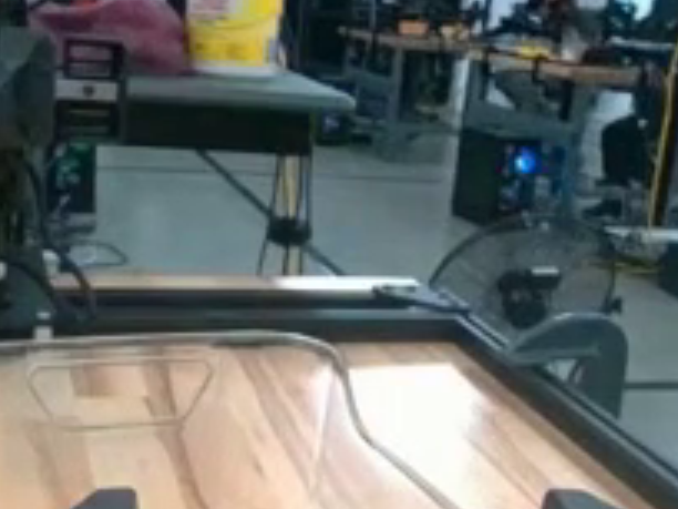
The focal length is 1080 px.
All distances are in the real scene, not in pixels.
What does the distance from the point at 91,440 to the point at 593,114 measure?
4428 mm

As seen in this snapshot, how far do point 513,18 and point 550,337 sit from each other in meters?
4.375

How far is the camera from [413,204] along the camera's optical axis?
487.4 centimetres

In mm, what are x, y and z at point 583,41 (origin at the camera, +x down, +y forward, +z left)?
(-877, 4714, -1007)

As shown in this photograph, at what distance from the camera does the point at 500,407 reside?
2.322ft

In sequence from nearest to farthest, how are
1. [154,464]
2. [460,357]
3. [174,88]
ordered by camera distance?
[154,464] < [460,357] < [174,88]

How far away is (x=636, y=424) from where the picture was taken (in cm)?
310.5

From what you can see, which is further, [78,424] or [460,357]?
[460,357]

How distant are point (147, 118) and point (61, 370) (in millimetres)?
423

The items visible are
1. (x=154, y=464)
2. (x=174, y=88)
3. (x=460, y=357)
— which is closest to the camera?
(x=154, y=464)

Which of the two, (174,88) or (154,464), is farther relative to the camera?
(174,88)

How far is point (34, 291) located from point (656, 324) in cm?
362.9

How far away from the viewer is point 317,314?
820 mm

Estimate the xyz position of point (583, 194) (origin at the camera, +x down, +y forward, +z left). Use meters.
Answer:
(-0.241, 4.723, -1.023)

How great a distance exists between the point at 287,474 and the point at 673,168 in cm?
418.6

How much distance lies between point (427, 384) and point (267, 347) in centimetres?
12.3

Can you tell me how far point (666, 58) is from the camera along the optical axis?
4.143 metres

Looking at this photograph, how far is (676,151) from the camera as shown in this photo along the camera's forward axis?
4.498 metres

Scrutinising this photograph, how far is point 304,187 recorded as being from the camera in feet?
4.718

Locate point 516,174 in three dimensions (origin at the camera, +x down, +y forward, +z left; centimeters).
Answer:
(-32.4, 467.7, -73.5)

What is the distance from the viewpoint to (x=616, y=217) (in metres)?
4.734

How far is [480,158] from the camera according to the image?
15.679 ft
